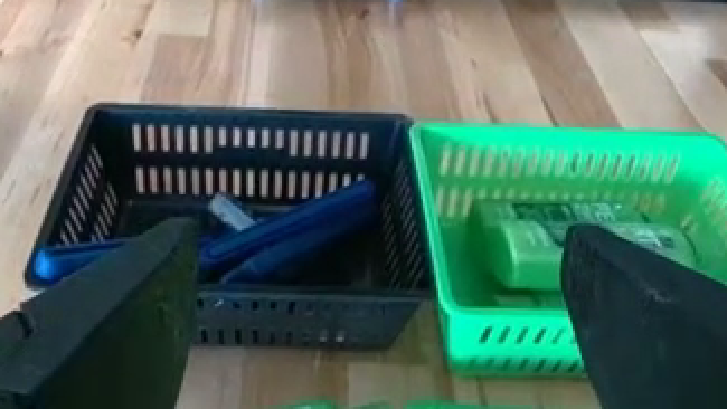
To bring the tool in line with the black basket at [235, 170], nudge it left.
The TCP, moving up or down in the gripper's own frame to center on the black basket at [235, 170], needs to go 8.2 cm down.
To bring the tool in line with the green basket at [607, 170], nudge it right.
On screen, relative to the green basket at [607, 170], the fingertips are lower.
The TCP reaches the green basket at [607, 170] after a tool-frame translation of 13.1 cm right, 7.9 cm down and 23.3 cm forward.
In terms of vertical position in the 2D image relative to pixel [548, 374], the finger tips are further up.
